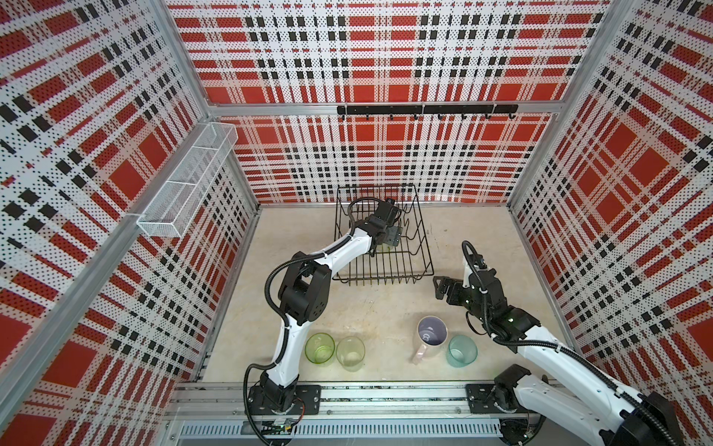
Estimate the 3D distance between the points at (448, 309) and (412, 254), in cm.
24.6
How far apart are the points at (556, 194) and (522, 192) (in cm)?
20.0
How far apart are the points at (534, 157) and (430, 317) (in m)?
0.76
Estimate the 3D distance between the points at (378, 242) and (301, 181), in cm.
61.3
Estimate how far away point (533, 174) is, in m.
1.10
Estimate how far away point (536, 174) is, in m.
1.10
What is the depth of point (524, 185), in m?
1.15
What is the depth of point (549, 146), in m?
1.00
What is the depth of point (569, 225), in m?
0.92
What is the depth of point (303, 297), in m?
0.56
